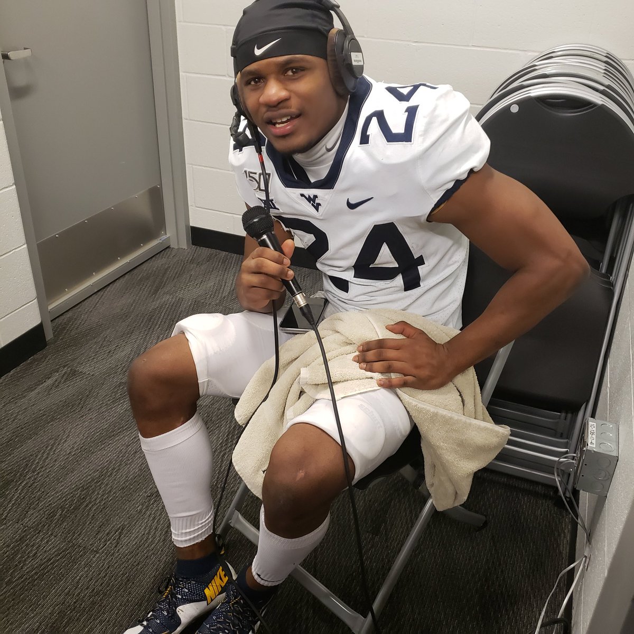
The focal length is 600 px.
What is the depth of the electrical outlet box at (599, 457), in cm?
119.1
